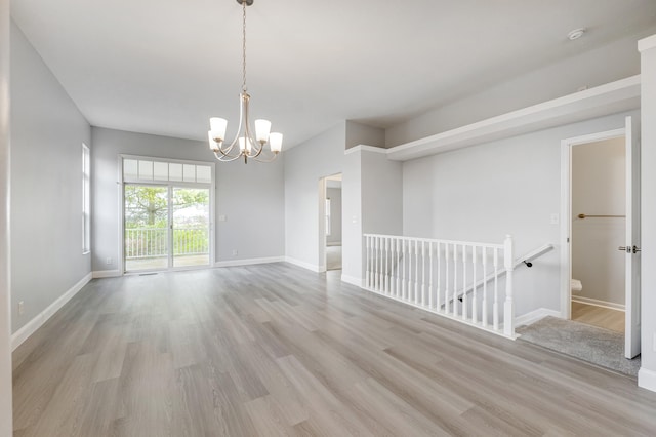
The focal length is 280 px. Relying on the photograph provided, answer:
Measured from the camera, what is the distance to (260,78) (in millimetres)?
3527

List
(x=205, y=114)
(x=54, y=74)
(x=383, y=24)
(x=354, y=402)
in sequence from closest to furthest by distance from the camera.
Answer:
(x=354, y=402), (x=383, y=24), (x=54, y=74), (x=205, y=114)

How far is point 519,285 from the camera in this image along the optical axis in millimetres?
3695

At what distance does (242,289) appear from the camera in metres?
4.58

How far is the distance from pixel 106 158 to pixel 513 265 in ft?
23.0

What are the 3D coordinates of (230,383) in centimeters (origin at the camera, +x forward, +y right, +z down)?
(202, -71, 120)

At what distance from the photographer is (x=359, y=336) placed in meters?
2.79

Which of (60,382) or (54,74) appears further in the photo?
(54,74)

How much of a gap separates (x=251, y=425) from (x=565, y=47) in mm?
4407

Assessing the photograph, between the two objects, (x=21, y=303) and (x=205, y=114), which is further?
(x=205, y=114)

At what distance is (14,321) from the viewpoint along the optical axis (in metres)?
2.54

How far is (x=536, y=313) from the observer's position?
11.4ft

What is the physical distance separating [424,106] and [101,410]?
198 inches

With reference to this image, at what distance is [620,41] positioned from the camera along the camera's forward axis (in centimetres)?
283

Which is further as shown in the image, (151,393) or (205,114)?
(205,114)

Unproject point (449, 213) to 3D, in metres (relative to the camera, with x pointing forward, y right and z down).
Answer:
(4.55, 1.99, -0.08)

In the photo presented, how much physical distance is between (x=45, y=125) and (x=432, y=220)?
5.46m

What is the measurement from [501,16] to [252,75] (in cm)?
266

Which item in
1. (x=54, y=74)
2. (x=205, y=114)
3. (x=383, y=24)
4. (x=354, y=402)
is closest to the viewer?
(x=354, y=402)

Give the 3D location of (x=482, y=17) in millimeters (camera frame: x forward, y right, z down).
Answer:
(2469, 1373, -1784)

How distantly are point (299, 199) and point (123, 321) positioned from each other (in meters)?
4.21

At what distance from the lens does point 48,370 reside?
2.17 metres

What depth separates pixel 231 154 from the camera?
684 cm
